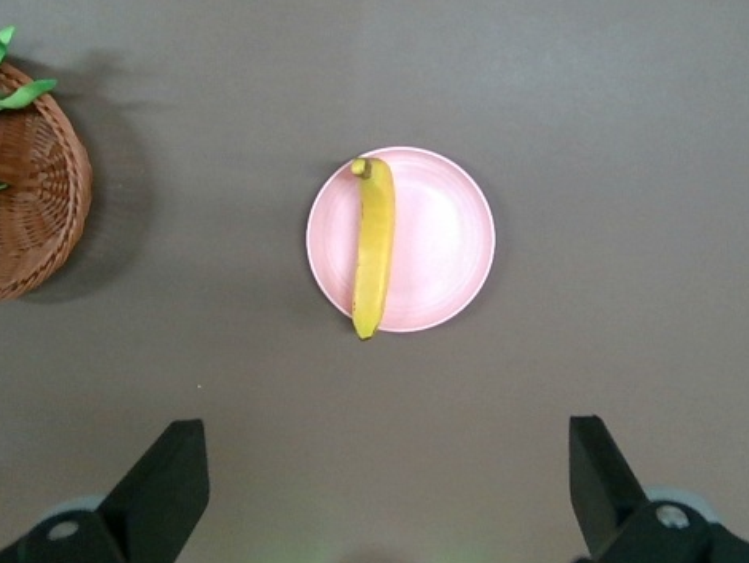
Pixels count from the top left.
[request] Sideways, where's the banana @ (370, 169) compared to the fingertips?
[reply] 42 mm to the left, more or less.
[request] Looking at this wrist-camera photo, should the end effector go up or down to be pointed right at the banana @ (370, 169)?
[reply] Shift up.
[request] Forward gap along the tool axis between gripper tips and the banana @ (370, 169)?
[reply] Approx. 445 mm.
